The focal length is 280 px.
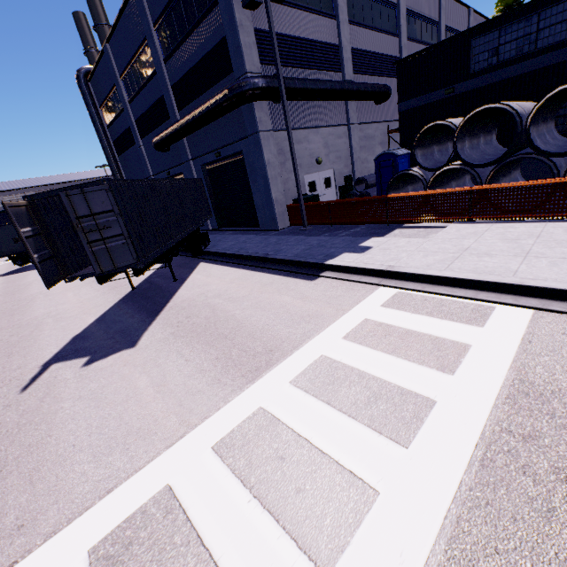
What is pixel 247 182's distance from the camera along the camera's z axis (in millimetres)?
17234

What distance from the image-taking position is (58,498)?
3367 millimetres

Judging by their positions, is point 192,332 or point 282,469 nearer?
point 282,469

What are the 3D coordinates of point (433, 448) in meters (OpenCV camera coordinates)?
(1.61, 1.77, 3.04)

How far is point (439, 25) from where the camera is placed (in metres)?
25.9

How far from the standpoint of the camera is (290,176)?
53.7 ft

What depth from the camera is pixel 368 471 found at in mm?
2945

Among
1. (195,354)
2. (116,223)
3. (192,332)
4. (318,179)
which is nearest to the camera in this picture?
(195,354)

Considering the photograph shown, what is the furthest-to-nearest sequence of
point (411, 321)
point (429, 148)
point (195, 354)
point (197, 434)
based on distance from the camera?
point (429, 148) → point (195, 354) → point (411, 321) → point (197, 434)

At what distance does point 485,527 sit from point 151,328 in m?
7.22

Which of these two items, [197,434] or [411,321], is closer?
[197,434]

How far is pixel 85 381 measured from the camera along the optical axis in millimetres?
5637

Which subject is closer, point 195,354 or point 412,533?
point 412,533

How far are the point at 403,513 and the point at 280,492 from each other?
118 cm

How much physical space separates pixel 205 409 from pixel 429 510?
119 inches

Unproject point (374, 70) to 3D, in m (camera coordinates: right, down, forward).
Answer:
(6.53, -15.32, 20.39)

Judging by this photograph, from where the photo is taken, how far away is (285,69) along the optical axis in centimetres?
1514

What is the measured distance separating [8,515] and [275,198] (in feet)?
47.8

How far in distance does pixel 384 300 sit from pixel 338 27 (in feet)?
63.4

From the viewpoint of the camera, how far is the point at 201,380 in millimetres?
4926

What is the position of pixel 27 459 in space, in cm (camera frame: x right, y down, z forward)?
(-365, 250, 404)

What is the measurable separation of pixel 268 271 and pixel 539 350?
7.30m

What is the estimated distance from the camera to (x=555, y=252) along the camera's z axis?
6.20 metres
